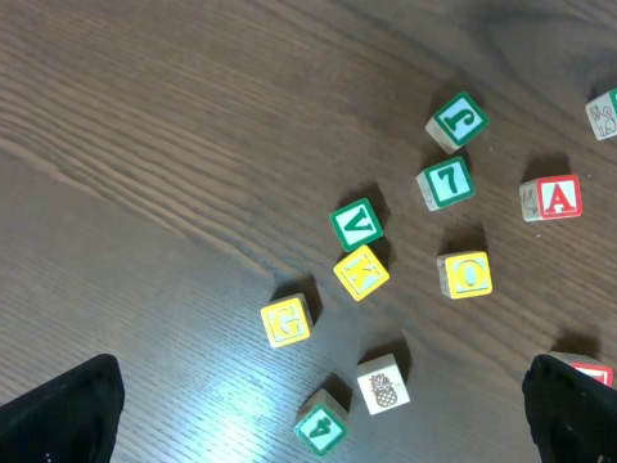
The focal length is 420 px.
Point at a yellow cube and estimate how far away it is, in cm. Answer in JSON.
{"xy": [363, 275], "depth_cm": 29.9}
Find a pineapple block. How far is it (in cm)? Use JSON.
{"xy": [381, 380], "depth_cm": 29.7}
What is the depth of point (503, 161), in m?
0.325
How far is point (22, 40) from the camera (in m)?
0.354
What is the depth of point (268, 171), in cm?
33.7
